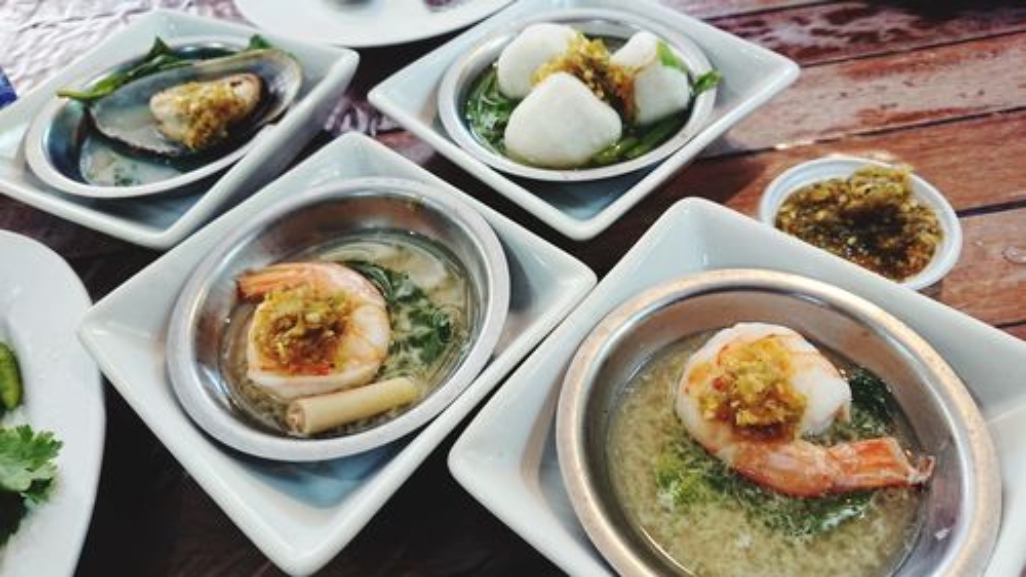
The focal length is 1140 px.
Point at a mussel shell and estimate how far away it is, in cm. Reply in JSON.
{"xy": [138, 93], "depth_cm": 44.2}
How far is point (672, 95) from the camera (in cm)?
40.1
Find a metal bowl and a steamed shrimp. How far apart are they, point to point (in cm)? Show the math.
Metal bowl: at (823, 323), depth ≈ 30.9 cm
Steamed shrimp: at (778, 411), depth ≈ 28.1 cm
Difference across the image ≈ 2.8 cm
Depth difference = 30.9 - 28.1 = 2.8 cm
Straight-line distance = √(difference across the image² + depth difference²) = √(2.8² + 2.8²) = 4.0 cm
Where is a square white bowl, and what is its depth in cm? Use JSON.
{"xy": [312, 487], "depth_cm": 29.5}
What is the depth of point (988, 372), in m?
0.290
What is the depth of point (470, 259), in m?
0.343
